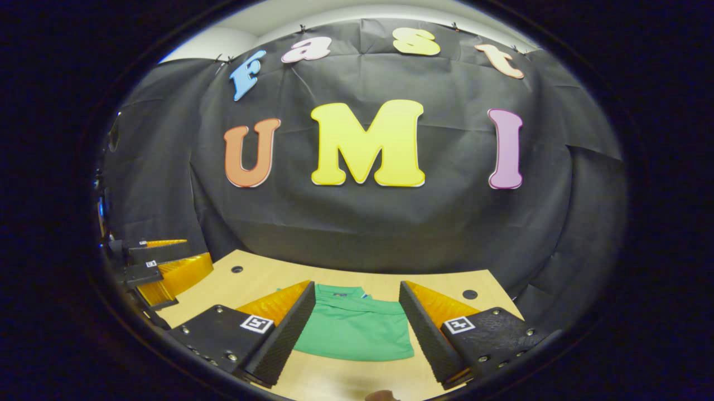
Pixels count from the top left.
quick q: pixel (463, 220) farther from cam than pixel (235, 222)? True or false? false
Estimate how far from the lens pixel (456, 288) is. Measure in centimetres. 45.8 cm
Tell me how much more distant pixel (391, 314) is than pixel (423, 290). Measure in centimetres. 27.9 cm
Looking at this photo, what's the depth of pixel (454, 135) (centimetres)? 44.5 cm
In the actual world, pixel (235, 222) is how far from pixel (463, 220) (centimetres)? 88.8 cm
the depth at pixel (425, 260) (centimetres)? 55.9 cm
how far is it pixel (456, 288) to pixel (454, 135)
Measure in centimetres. 55.1 cm
